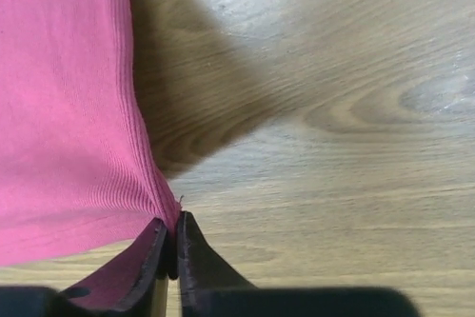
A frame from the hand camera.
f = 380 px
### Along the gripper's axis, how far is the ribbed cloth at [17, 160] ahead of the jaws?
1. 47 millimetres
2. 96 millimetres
2.

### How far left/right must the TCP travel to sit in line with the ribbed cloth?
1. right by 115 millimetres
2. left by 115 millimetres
2.

